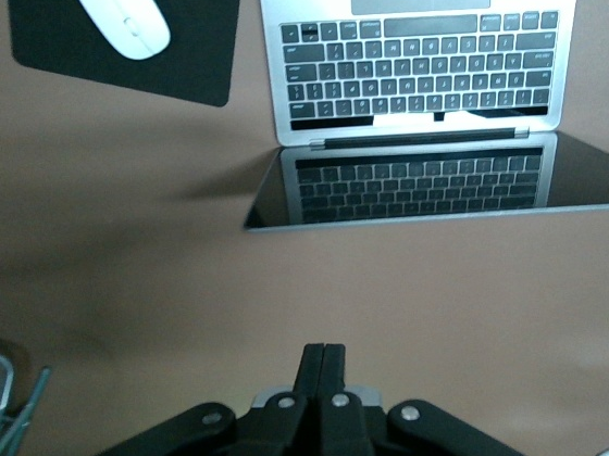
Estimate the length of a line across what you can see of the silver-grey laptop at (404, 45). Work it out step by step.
Actual size ≈ 30.0 cm
Opposite edges: (266, 45), (569, 45)
Size in the image = 569 − 266 = 303 px
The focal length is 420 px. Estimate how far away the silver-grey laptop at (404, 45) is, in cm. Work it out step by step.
Distance = focal length × actual size / size in the image = 420 × 30.0 / 303 = 41.6 cm
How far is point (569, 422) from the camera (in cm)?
63.1
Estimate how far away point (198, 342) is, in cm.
54.3
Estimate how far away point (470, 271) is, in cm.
52.1
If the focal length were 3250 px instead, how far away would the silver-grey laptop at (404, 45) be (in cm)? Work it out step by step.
Distance = focal length × actual size / size in the image = 3250 × 30.0 / 303 = 321.8 cm
